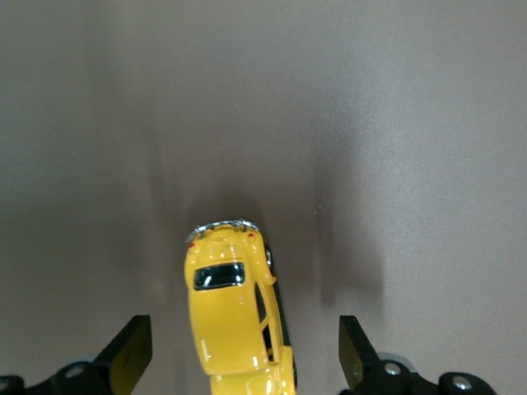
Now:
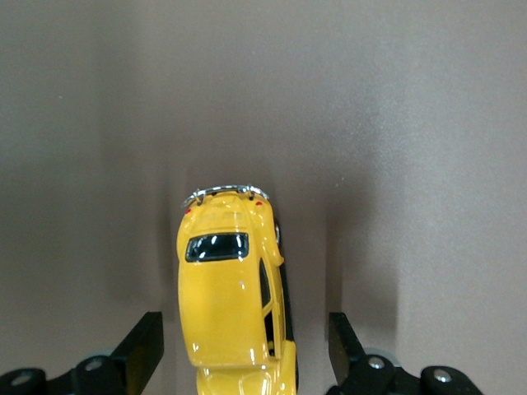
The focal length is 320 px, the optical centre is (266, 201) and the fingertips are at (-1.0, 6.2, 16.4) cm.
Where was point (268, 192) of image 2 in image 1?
[257, 222]
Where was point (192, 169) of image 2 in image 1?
[193, 201]
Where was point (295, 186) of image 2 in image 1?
[282, 204]
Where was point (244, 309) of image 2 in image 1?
[245, 327]
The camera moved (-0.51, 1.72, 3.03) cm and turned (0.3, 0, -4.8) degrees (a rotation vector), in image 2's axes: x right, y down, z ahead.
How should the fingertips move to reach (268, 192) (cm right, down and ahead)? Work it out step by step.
Match in image 1: (257, 222)
Lens distortion: small
Corrected for the turn = (257, 222) rotated by (-0.3, 0, 4.8) degrees = (255, 223)
Shift in y = 223 - 192 = 31 px
Pixels from centre = 223 - 201 = 22 px
Depth = (focal length * move down - pixels from centre * move ahead) / shift = (320 * 1.72 - 22 * 3.03) / 31 = (550.4 - 66.66) / 31 = 483.74 / 31 = 15.6 cm
Right of the camera = (x - centre x) * depth / focal length = (268 - 266) * 15.6 / 320 = 0.1 cm
Down from the camera = (y - centre y) * depth / focal length = (192 - 201) * 15.6 / 320 = -0.4 cm
From the fingertips = (right, down, depth) - fingertips = (0.1, -0.4, 15.6) - (-1.0, 6.2, 16.4) = (1.1, -6.6, -0.8) cm
Between the fingers? no
